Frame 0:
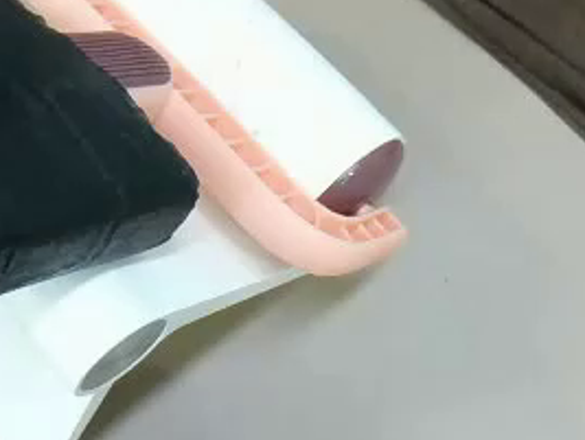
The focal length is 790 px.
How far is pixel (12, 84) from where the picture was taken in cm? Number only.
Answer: 14
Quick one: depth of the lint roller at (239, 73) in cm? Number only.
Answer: 20
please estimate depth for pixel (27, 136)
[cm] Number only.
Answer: 13
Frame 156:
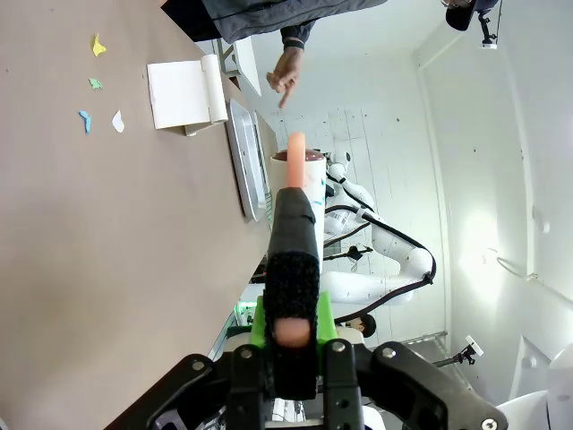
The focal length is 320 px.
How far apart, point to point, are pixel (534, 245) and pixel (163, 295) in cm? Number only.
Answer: 274
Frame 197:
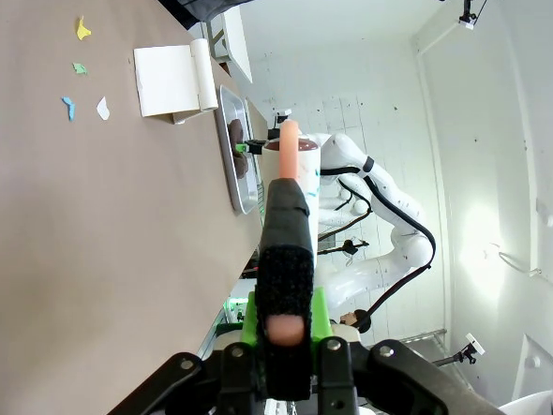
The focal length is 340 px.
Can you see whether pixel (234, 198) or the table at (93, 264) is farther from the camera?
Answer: pixel (234, 198)
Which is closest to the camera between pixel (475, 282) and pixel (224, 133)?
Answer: pixel (224, 133)
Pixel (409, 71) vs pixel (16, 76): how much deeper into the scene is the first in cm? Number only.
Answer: 388
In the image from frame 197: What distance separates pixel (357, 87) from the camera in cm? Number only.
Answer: 424
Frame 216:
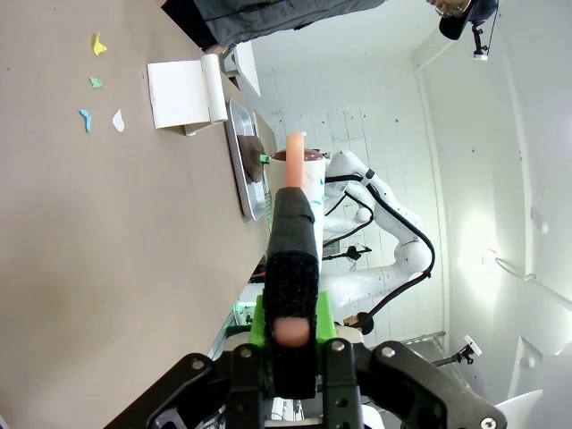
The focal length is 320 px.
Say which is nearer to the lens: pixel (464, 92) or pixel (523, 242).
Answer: pixel (523, 242)
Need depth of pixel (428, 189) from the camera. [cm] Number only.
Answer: 416
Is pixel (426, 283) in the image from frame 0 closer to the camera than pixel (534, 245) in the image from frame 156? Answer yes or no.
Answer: Yes
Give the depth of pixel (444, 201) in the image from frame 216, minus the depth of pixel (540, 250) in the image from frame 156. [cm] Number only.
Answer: 189
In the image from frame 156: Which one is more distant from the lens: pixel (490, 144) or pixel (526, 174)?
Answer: pixel (490, 144)
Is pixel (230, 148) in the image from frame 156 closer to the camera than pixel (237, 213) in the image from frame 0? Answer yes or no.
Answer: No
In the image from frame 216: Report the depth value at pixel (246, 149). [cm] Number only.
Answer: 99
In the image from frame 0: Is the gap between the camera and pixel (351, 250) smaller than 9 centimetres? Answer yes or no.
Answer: No
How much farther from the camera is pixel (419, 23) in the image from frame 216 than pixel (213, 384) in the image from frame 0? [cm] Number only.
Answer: 287
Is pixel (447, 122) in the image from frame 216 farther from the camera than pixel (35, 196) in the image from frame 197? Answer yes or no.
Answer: Yes
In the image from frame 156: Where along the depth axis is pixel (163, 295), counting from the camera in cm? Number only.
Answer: 38
